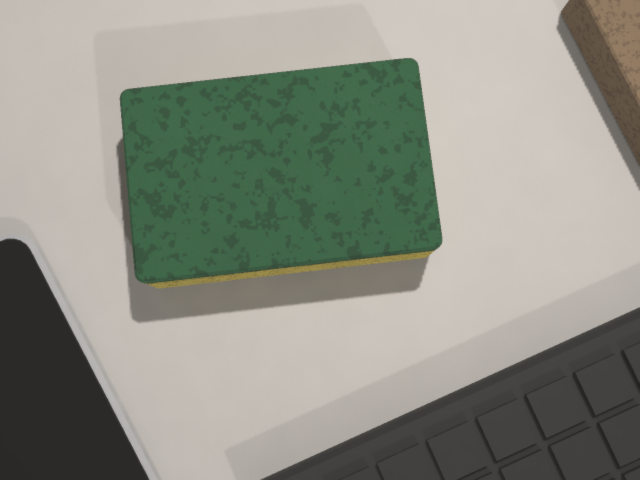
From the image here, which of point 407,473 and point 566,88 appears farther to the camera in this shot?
point 566,88

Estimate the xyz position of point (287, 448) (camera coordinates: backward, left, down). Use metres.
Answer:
(-0.290, 0.012, 0.076)

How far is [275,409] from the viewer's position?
0.292m

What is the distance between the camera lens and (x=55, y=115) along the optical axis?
306 mm

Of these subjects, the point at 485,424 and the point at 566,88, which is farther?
the point at 566,88

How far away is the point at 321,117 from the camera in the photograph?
27.6 centimetres

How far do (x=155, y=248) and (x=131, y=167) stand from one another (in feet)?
0.097

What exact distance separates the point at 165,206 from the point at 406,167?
0.084 metres

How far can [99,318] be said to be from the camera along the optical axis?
0.970 feet

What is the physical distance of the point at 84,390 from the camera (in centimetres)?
28.4

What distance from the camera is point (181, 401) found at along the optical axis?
29.2 centimetres

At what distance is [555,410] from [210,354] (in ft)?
0.410

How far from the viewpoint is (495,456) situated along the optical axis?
0.273 metres

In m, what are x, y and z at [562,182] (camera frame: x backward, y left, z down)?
(-0.303, -0.093, -0.022)

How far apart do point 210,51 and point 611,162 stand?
0.161m

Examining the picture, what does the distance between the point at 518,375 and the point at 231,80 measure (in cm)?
14.5

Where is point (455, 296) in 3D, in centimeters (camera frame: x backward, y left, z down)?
(-29.7, -5.1, 2.1)

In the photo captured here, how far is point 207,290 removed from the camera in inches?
11.70

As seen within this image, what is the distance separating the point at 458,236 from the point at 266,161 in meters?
0.080

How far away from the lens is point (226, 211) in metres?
0.272
